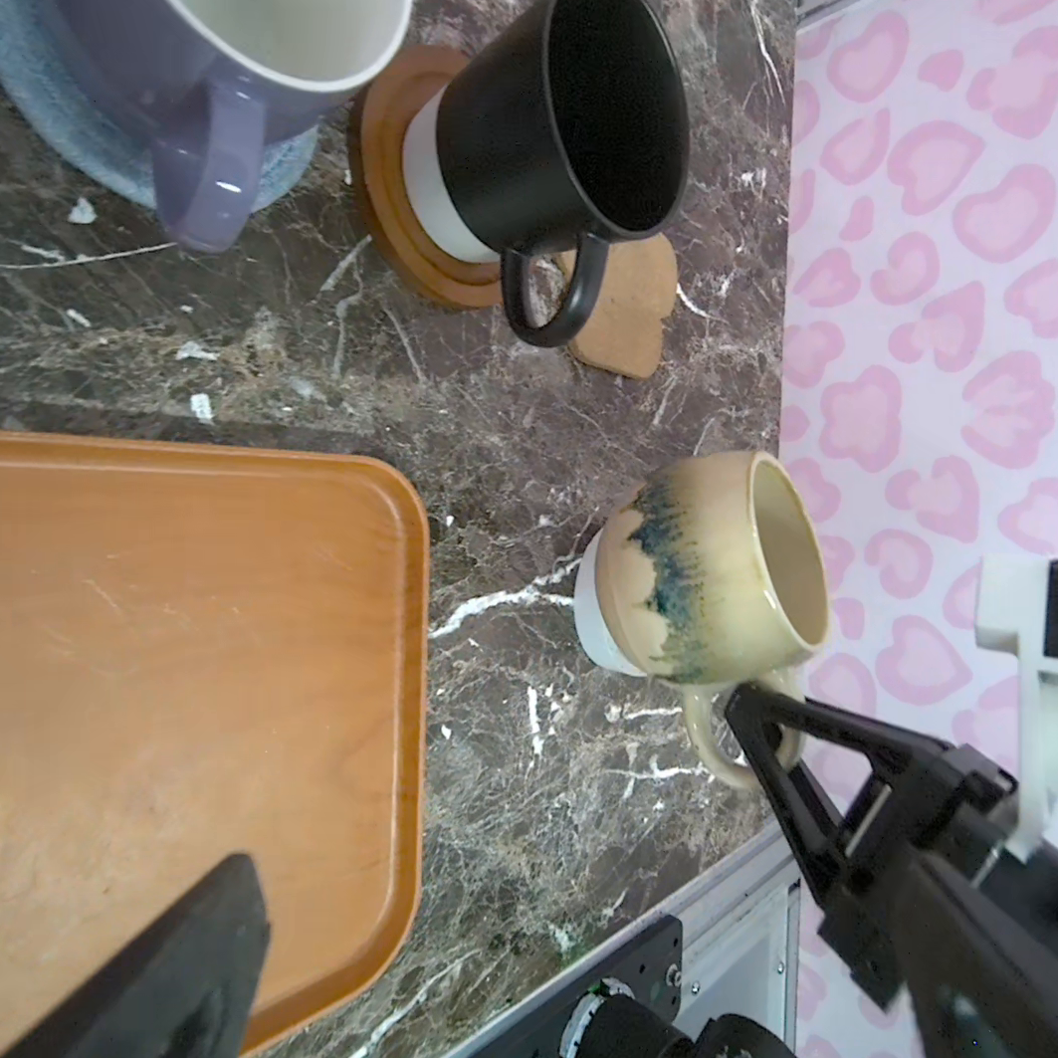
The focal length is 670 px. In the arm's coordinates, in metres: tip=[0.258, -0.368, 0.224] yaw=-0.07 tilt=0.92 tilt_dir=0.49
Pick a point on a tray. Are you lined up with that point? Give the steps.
Tray: at (25, 668)
Spot straight below the gripper: (116, 656)
Offset right in the picture ≈ -0.025 m
Offset up in the picture ≈ 0.000 m
Picture right, in the arm's axes = (cos(yaw), sin(yaw)) = (cos(-0.07), sin(-0.07)) = (0.998, -0.070)
Picture up, in the arm's axes = (-sin(yaw), cos(yaw)) = (0.070, 0.998)
Move = offset right · picture right + offset up · picture up = -0.025 · (0.998, -0.070) + 0.000 · (0.070, 0.998) = (-0.025, 0.002) m
Target = tip + move = (0.258, -0.368) + (-0.025, 0.002) = (0.233, -0.366) m
Length of the move = √((-0.025)² + 0.002²) = 0.025 m
Lined up (within 0.02 m)? 0.025 ≥ 0.02, so no
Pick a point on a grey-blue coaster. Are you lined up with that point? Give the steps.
Grey-blue coaster: at (72, 124)
Spot straight below the gripper: (116, 656)
Offset right in the picture ≈ -0.011 m
Offset up in the picture ≈ 0.164 m
Picture right, in the arm's axes = (cos(yaw), sin(yaw)) = (cos(-0.07), sin(-0.07)) = (0.998, -0.070)
Picture up, in the arm's axes = (-sin(yaw), cos(yaw)) = (0.070, 0.998)
Move = offset right · picture right + offset up · picture up = -0.011 · (0.998, -0.070) + 0.164 · (0.070, 0.998) = (0.001, 0.164) m
Target = tip + move = (0.258, -0.368) + (0.001, 0.164) = (0.259, -0.204) m
Length of the move = √(0.001² + 0.164²) = 0.164 m
Lined up (within 0.02 m)? 0.164 ≥ 0.02, so no
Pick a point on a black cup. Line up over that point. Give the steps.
Black cup: at (569, 83)
Spot straight below the gripper: (116, 656)
Offset right in the picture ≈ 0.152 m
Offset up in the picture ≈ 0.219 m
Picture right, in the arm's axes = (cos(yaw), sin(yaw)) = (cos(-0.07), sin(-0.07)) = (0.998, -0.070)
Picture up, in the arm's axes = (-sin(yaw), cos(yaw)) = (0.070, 0.998)
Move = offset right · picture right + offset up · picture up = 0.152 · (0.998, -0.070) + 0.219 · (0.070, 0.998) = (0.167, 0.208) m
Target = tip + move = (0.258, -0.368) + (0.167, 0.208) = (0.425, -0.160) m
Length of the move = √(0.167² + 0.208²) = 0.267 m
Lined up before the move (within 0.02 m)? 0.267 ≥ 0.02, so no
